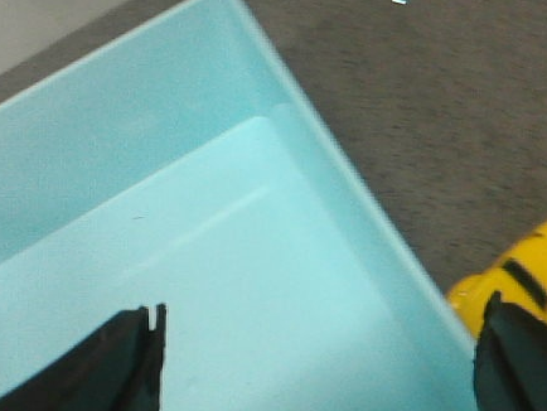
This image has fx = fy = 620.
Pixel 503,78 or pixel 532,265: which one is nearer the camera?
Pixel 532,265
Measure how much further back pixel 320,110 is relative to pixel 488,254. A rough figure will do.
9 centimetres
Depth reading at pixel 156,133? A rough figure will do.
40 centimetres
